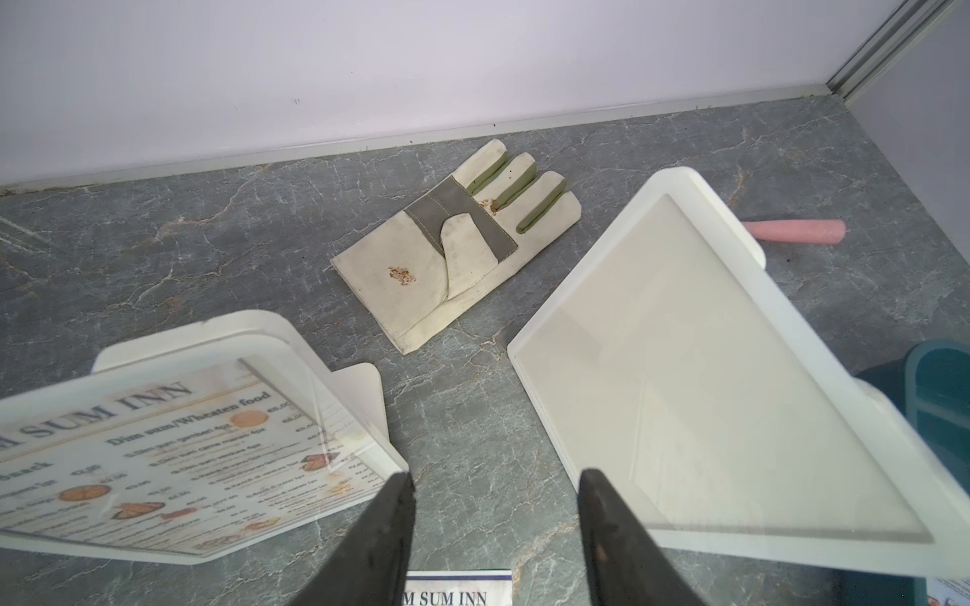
If the arms must not cross, with one working from the image's left and the other from its right, which object goes to the right arm, the glove or the DIM SUM INN menu?
the glove
Which direction, left or right, must x grow across the image so that the DIM SUM INN menu gets a larger x than the glove?
left
Suppose a leash fixed at the camera lets a toy go as far as the glove at most. Could the toy get to the DIM SUM INN menu?
yes
Would the NumPy slice img[:, img.shape[1] // 2:] include the part of the filled menu holder seen at 293,341?
no
